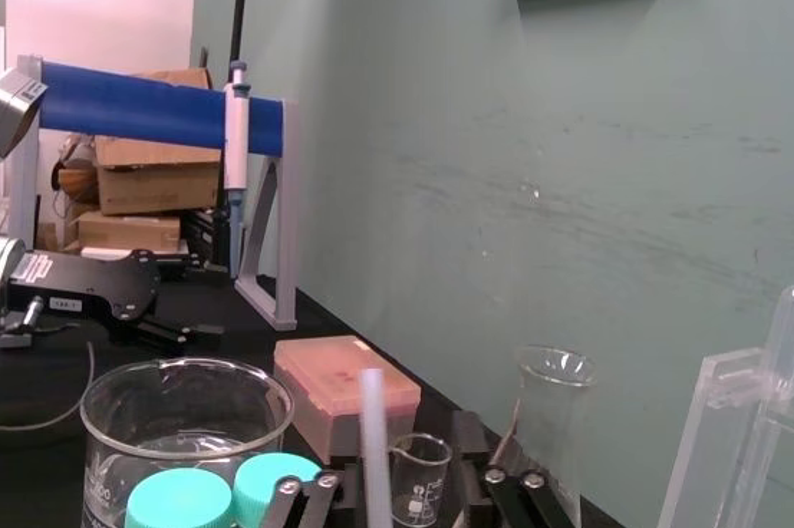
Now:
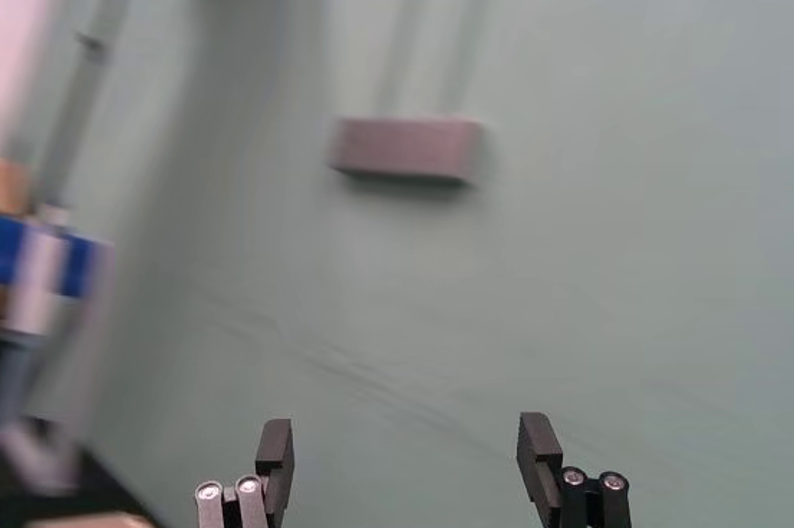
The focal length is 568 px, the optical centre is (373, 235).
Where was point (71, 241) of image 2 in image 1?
[263, 103]
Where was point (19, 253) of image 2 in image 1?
[220, 119]
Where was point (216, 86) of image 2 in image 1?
out of view
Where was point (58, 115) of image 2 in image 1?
[232, 16]
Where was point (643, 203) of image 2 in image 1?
out of view
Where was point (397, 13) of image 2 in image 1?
out of view
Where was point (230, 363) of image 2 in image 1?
[425, 214]
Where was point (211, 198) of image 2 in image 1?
[383, 58]
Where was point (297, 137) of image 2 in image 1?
out of view
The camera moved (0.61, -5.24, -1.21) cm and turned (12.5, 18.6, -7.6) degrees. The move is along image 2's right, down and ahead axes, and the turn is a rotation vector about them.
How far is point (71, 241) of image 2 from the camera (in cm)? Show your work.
In image 1: (263, 103)
Lens distortion: small
With the camera's turn undone = (263, 103) rotated by (-12.5, -18.6, 7.6) degrees = (71, 194)
Shift in y = 194 - 241 = -47 px
Pixels from centre = 194 - 235 = -41 px
Depth = (focal length * move down - pixels from centre * move ahead) / shift = (568 * (-5.24) - (-41) * (-1.21)) / (-47) = (-2976.32 - 49.61) / (-47) = -3025.93 / (-47) = 64.4 cm
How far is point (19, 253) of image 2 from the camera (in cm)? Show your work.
In image 1: (220, 119)
Lens distortion: small
With the camera's turn undone = (220, 119) rotated by (-12.5, -18.6, 7.6) degrees = (14, 202)
Shift in y = 202 - 253 = -51 px
Pixels from centre = 202 - 235 = -33 px
Depth = (focal length * move down - pixels from centre * move ahead) / shift = (568 * (-5.24) - (-33) * (-1.21)) / (-51) = (-2976.32 - 39.93) / (-51) = -3016.25 / (-51) = 59.1 cm
